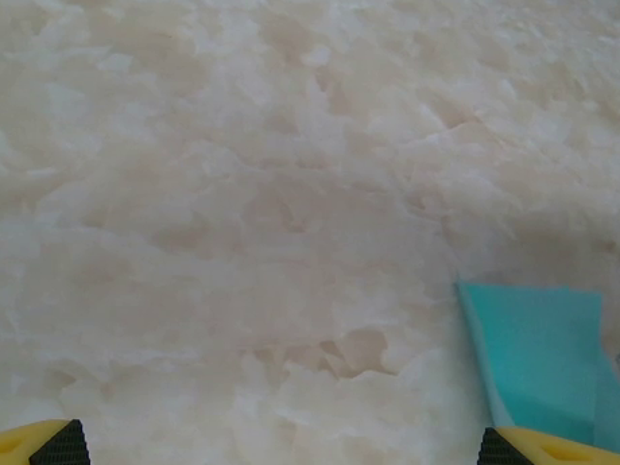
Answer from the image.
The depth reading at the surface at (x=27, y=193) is 261 millimetres.
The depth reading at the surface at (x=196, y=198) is 292 millimetres.
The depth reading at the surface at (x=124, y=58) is 316 millimetres.
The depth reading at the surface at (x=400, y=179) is 347 millimetres.
